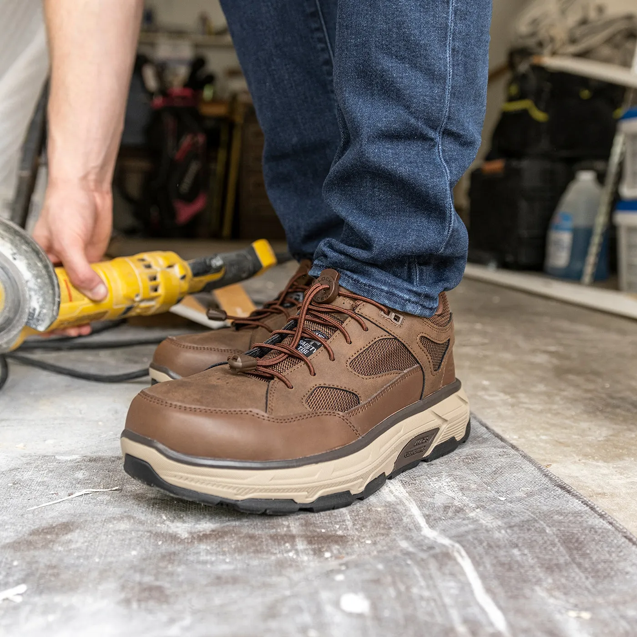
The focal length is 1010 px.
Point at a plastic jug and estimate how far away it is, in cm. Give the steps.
Pixel: (576, 230)
Edges: (568, 278), (583, 170)
Apparent span = √((583 − 568)² + (278 − 170)²) = 109 px
True span ≈ 25.3 cm
Distance from the camera = focal length × true span / apparent span = 1010 × 25.3 / 109 = 234.4 cm
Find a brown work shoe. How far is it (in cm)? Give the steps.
Pixel: (305, 410)
Edges: (124, 466), (453, 364)
Apparent span = √((453 − 124)² + (466 − 364)²) = 344 px
True span ≈ 29.2 cm
Distance from the camera = focal length × true span / apparent span = 1010 × 29.2 / 344 = 85.7 cm
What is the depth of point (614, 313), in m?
1.83
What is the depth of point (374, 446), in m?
0.88
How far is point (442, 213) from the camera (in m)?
0.89
